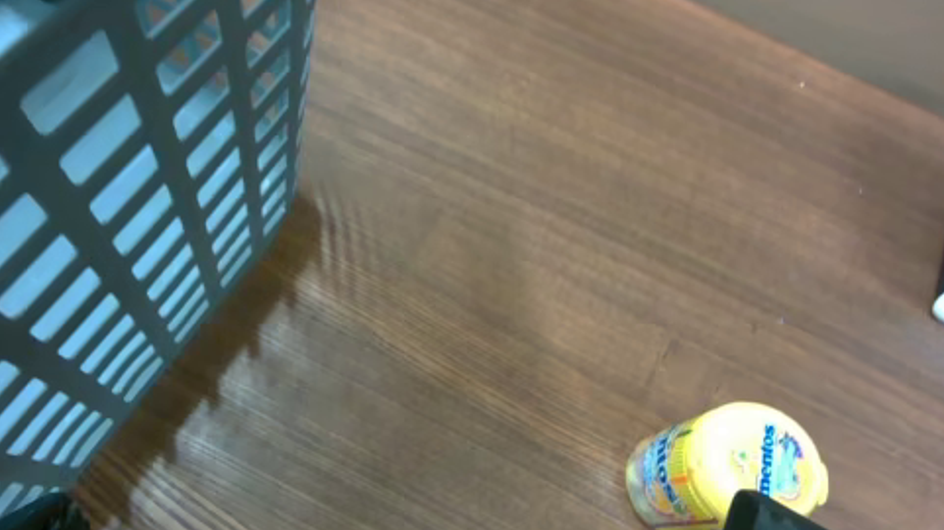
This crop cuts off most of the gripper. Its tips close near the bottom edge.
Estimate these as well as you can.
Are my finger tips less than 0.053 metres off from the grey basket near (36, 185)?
no
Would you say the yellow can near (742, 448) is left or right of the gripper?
right
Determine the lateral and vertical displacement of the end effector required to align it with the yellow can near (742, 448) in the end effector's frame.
right by 0.146 metres / down by 0.105 metres
